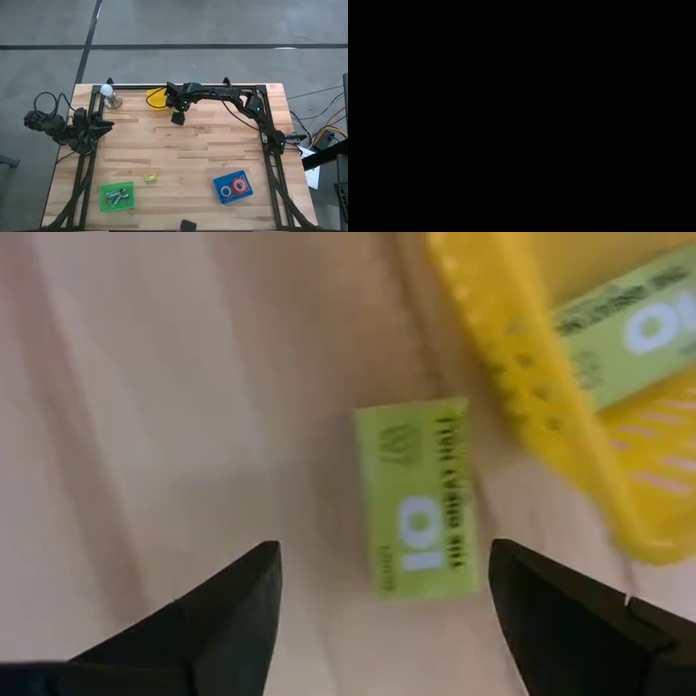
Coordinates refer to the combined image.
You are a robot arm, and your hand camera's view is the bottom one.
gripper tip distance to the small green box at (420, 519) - 0.02 m
